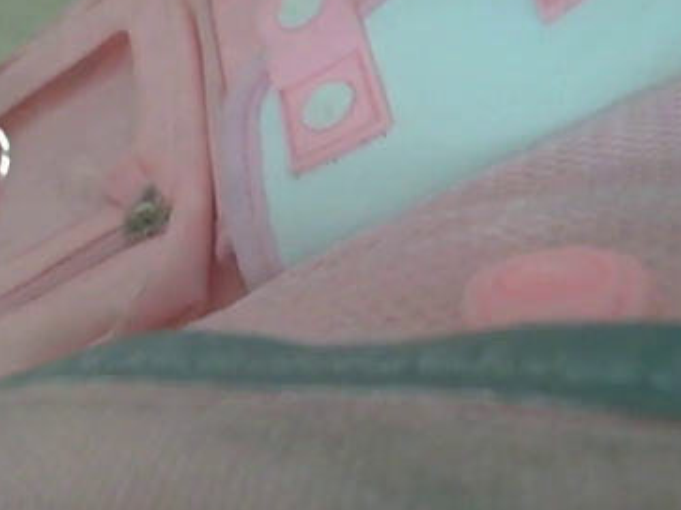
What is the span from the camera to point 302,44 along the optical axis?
17.8 centimetres

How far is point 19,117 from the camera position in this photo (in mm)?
252

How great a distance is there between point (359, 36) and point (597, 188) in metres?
0.075

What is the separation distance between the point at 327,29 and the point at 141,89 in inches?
2.56

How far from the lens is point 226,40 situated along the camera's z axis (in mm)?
199

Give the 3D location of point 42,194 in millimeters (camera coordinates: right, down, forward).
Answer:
(-95, -20, 225)

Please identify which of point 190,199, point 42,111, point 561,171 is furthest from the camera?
point 42,111

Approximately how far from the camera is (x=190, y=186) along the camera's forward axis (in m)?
0.184

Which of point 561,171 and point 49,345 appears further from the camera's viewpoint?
point 49,345

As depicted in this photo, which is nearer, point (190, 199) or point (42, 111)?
point (190, 199)

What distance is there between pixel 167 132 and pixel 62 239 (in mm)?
45

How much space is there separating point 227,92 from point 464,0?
0.209 feet

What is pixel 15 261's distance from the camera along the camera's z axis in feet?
0.702

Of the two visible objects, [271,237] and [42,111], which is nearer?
[271,237]

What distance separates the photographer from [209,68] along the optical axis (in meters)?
0.200

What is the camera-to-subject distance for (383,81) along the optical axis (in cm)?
16.1

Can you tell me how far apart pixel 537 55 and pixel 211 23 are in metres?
0.102

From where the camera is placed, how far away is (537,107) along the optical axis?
14.0cm

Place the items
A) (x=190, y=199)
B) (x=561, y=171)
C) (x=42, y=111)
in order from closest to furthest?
(x=561, y=171)
(x=190, y=199)
(x=42, y=111)

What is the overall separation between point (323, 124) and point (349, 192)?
20 mm

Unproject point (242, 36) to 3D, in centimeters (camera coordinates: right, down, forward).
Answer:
(-2.6, -5.8, 19.5)

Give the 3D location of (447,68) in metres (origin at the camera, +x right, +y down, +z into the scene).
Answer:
(0.021, -0.038, 0.154)

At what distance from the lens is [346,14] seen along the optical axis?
0.572 ft
